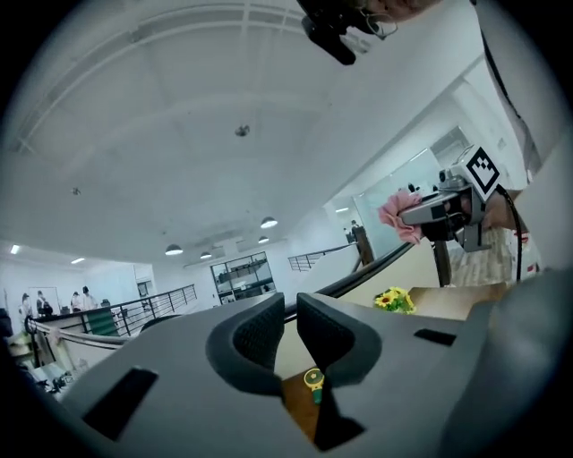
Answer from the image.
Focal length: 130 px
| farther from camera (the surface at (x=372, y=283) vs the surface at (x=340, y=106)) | surface at (x=340, y=106) |
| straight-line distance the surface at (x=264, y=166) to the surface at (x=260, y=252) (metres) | 4.2 |
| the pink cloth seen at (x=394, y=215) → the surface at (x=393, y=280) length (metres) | 0.7 |
